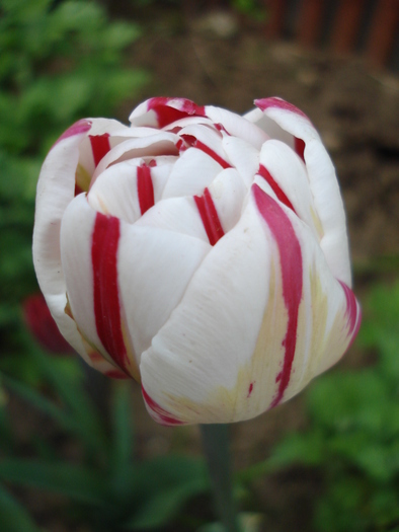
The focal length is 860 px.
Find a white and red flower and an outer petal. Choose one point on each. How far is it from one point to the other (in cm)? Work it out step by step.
White and red flower: pixel (197, 253), depth ≈ 18.1 cm
Outer petal: pixel (50, 225), depth ≈ 19.8 cm
Offset across the image ≈ 3.5 cm
Depth offset = 19.8 − 18.1 = 1.7 cm
Total distance = √(offset across the image² + depth offset²) = √(3.5² + 1.7²) = 3.9 cm
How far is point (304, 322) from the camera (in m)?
0.191
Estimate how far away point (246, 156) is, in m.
0.195
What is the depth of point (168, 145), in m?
0.204
